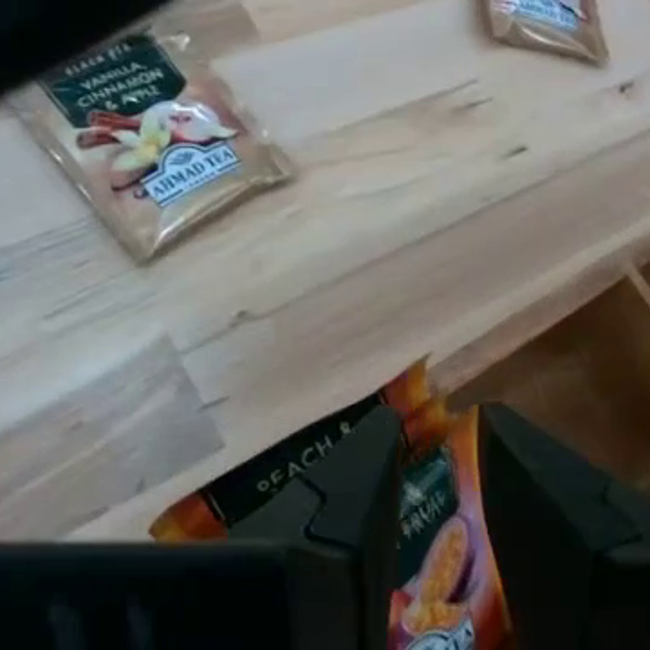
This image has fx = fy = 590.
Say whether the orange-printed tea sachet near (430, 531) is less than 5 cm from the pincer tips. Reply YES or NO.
YES
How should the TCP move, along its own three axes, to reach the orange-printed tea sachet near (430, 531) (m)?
left: 0.001, down: 0.028, forward: 0.007
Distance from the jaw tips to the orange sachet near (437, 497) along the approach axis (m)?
0.011
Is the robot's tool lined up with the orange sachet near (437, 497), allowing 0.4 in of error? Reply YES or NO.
NO
